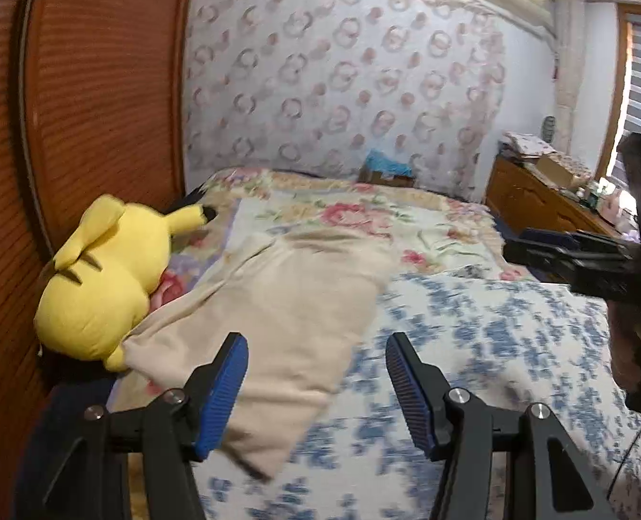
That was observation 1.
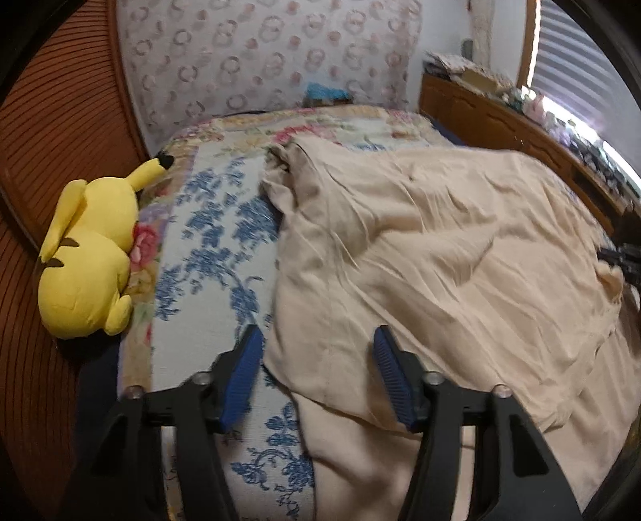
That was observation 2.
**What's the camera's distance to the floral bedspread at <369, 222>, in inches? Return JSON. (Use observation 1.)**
{"estimate_in": 43.5}

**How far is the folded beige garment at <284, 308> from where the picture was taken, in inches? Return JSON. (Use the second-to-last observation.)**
{"estimate_in": 9.7}

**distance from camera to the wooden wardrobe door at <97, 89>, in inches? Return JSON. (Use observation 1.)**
{"estimate_in": 18.0}

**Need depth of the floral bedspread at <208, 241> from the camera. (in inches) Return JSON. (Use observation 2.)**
{"estimate_in": 7.1}

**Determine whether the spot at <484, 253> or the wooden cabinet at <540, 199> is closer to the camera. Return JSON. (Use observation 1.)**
{"estimate": "spot at <484, 253>"}

